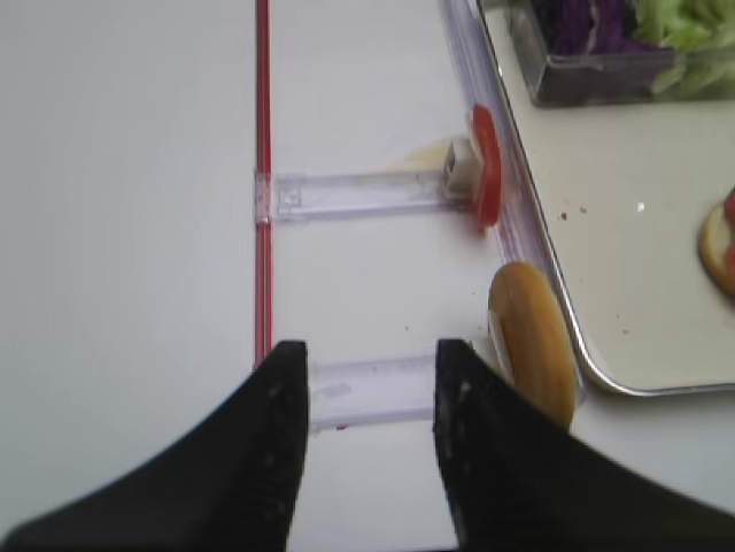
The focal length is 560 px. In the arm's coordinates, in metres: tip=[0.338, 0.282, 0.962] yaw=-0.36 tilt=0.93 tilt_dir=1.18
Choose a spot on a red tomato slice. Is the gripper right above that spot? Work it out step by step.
Red tomato slice: pixel (484, 127)
Where the gripper would land: (355, 512)
Error right in the picture ≈ 0.081 m
Error up in the picture ≈ 0.216 m
Picture right, in the arm's axes = (cos(yaw), sin(yaw)) = (cos(-0.36), sin(-0.36)) = (0.936, -0.352)
Picture up, in the arm's axes = (-sin(yaw), cos(yaw)) = (0.352, 0.936)
Move = error right * picture right + error up * picture up = 0.081 * (0.936, -0.352) + 0.216 * (0.352, 0.936) = (0.152, 0.174) m
New position = tip + move = (0.338, 0.282) + (0.152, 0.174) = (0.490, 0.456) m
Length of the move = sqrt(0.152^2 + 0.174^2) = 0.231 m
Lined up (within 0.02 m)? 0.231 >= 0.02, so no
